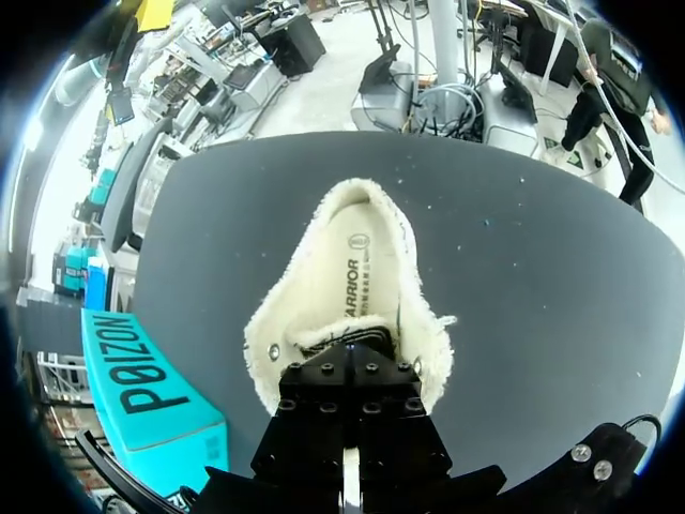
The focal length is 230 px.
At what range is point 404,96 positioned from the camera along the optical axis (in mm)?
731

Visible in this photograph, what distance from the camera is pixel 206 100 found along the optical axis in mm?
1339

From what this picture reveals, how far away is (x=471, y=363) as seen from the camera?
0.493ft

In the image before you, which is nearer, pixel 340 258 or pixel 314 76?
pixel 340 258

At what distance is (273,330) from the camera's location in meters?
0.112

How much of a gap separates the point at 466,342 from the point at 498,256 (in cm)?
7.5

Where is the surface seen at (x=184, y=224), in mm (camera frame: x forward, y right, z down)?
(304, -279, -67)

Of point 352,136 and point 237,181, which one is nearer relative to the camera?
point 352,136

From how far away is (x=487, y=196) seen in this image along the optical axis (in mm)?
170

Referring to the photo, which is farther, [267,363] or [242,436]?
[242,436]

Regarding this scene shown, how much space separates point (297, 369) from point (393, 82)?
3.558 ft

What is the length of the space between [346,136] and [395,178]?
85 mm

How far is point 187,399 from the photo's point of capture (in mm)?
203

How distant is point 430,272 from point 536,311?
0.341 feet

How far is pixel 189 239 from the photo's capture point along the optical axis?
0.946 ft

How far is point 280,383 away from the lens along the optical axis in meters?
0.073

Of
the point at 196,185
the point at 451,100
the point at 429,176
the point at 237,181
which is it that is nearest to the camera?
the point at 429,176

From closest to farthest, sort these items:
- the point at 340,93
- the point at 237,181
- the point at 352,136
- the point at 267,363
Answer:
1. the point at 267,363
2. the point at 352,136
3. the point at 237,181
4. the point at 340,93

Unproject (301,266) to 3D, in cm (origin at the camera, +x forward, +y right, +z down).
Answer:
(13.7, -3.0, 0.1)

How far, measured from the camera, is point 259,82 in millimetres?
1218

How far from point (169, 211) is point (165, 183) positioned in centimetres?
13.2

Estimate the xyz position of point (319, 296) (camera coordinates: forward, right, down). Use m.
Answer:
(0.148, -0.020, 0.021)

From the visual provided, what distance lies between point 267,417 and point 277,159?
1.008 feet
